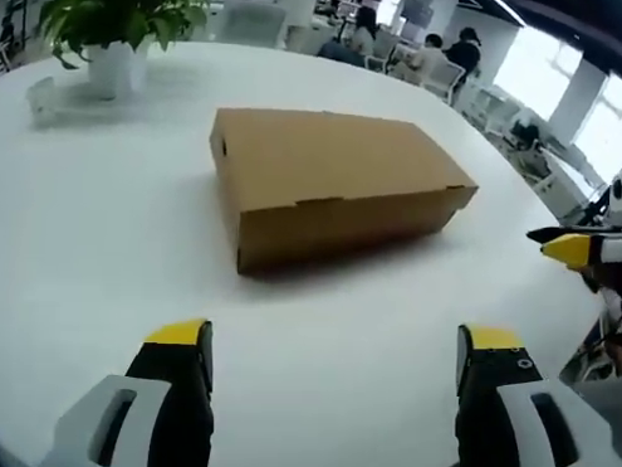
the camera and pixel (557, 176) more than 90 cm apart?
Yes.
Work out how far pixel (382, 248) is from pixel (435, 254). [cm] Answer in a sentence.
I'd say 8.1 cm.
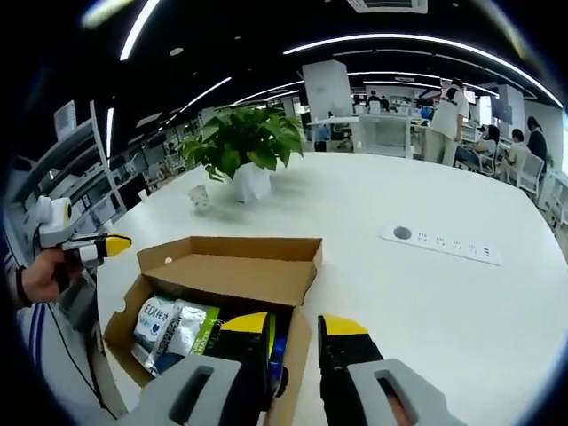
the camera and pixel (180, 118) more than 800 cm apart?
No.
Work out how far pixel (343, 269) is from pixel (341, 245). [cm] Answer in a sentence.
I'd say 6.0 cm.
